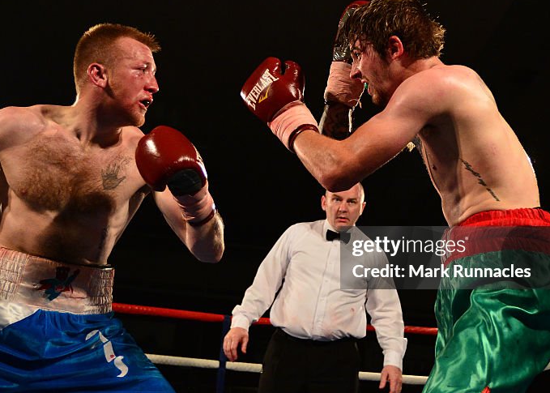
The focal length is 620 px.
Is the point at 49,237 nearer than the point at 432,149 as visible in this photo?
No

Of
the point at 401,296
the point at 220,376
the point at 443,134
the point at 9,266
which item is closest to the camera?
the point at 443,134

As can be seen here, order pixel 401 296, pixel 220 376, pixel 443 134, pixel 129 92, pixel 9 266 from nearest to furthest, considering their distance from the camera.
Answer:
pixel 443 134
pixel 9 266
pixel 129 92
pixel 220 376
pixel 401 296

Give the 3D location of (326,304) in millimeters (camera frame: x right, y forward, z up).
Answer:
(233, 2837, -483)

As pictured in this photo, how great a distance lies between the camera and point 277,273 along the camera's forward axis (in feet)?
10.2

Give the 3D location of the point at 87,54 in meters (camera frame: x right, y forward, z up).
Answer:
(-0.68, 2.19, 0.51)

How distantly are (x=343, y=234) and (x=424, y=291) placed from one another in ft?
27.5

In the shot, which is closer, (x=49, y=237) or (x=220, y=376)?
(x=49, y=237)

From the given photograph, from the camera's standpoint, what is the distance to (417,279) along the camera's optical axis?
419 inches

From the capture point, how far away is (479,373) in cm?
122

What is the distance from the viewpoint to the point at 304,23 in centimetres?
536

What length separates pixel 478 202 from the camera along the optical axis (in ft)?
4.71

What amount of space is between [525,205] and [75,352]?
121 centimetres

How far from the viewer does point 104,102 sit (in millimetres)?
2097

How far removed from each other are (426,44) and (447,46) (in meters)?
4.21

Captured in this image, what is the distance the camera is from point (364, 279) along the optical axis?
3.03 metres

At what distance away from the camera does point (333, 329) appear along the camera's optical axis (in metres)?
2.77

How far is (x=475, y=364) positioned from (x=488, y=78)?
546 centimetres

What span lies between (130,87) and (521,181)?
1304 mm

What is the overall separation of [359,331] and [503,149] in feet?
5.19

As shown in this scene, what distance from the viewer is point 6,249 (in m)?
1.81

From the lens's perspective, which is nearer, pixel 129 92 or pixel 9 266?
pixel 9 266

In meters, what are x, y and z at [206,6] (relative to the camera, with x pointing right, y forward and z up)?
(-0.59, 5.26, 1.64)
